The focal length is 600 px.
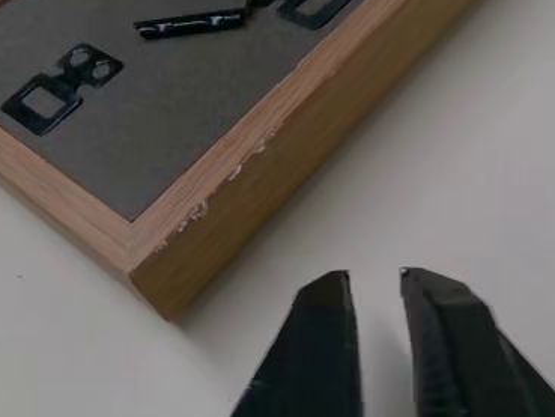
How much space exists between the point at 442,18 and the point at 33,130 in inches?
4.35

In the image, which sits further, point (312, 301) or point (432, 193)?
point (432, 193)

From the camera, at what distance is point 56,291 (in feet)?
0.49

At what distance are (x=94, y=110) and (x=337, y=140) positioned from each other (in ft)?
0.20

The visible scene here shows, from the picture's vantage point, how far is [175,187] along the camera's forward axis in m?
0.13

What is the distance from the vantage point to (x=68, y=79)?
0.524 feet

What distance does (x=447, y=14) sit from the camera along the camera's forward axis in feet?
0.53

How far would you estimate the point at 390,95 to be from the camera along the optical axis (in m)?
0.16

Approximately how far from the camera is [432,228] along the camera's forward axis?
0.13 meters

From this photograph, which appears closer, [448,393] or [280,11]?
[448,393]

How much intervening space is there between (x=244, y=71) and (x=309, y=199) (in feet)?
0.11

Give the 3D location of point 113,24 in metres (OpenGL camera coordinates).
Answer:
(-0.045, 0.050, -0.168)

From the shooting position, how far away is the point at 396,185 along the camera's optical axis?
14.2 cm

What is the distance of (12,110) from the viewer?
15.7 centimetres

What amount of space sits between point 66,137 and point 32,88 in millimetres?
24

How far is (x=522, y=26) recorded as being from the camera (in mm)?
162

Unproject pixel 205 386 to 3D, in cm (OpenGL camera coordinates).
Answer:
(-1.5, -3.8, -12.6)

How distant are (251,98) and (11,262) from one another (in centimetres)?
7.8

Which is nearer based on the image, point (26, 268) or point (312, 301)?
point (312, 301)

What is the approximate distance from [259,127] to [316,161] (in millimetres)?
21

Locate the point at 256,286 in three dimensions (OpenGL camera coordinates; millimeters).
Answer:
(-5, -18, -136)
